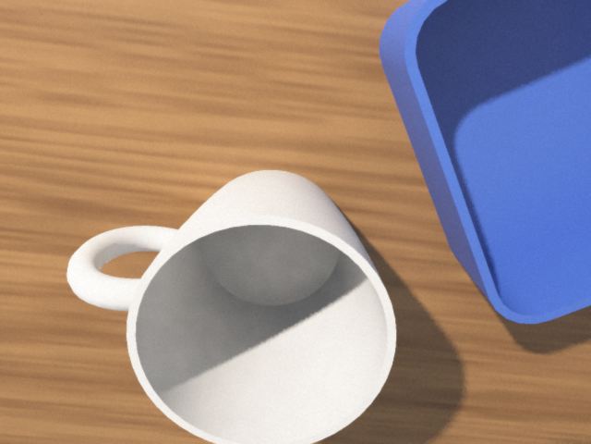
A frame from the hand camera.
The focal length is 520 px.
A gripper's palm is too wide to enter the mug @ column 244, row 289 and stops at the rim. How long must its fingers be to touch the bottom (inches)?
3.0 inches
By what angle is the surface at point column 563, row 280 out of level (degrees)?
90°
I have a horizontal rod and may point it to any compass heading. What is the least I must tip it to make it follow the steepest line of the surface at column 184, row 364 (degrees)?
86°
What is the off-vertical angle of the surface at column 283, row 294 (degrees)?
90°
